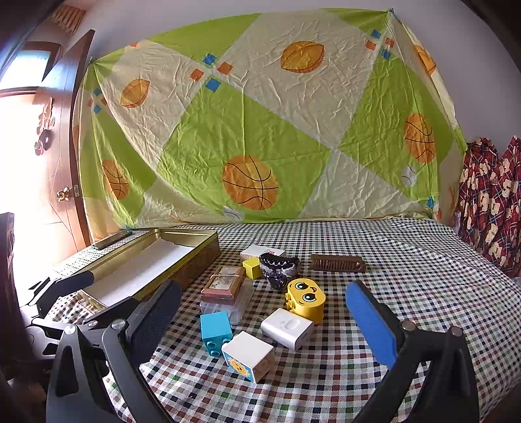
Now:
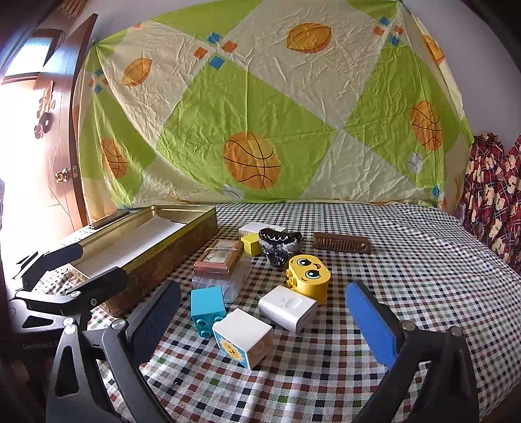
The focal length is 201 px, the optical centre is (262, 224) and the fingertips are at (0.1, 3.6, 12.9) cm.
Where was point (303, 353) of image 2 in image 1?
[301, 368]
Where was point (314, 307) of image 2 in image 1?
[311, 326]
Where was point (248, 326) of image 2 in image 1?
[252, 345]
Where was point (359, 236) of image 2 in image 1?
[354, 256]
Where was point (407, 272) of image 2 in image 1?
[400, 289]
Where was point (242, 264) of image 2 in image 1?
[244, 288]
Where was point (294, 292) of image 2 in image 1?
[293, 314]
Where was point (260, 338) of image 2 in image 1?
[263, 357]
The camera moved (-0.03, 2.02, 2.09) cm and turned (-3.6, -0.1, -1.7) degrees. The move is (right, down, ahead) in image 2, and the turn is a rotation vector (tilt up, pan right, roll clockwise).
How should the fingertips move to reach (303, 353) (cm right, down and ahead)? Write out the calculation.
Match in image 1: (301, 368)
Lens distortion: too large to triangulate
Estimated depth: about 14.2 cm
Right of the camera: about 3.4 cm
Down from the camera: about 11.0 cm
Offset = (right, down, depth) - fingertips = (3.4, 11.0, 14.2) - (0.1, 3.6, 12.9) = (3.3, 7.4, 1.3) cm
If I closed now, would that point be between the fingertips? no
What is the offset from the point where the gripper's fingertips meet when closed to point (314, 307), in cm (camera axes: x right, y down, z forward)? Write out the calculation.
Match in image 1: (311, 326)
Lens distortion: too large to triangulate
Estimated depth: about 17.5 cm
Right of the camera: about 4.9 cm
Down from the camera: about 7.9 cm
Offset = (right, down, depth) - fingertips = (4.9, 7.9, 17.5) - (0.1, 3.6, 12.9) = (4.8, 4.3, 4.6) cm
If I closed now, would that point be between the fingertips? no
